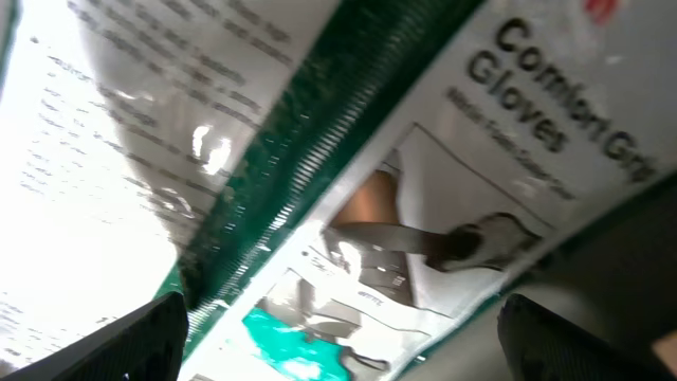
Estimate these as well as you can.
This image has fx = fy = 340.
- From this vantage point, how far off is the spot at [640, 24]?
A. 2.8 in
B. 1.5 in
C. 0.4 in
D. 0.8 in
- A
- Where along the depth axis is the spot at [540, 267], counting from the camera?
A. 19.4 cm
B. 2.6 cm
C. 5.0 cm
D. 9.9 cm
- D
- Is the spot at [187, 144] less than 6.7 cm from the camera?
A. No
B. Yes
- A
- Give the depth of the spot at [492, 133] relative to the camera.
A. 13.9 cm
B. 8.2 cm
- B
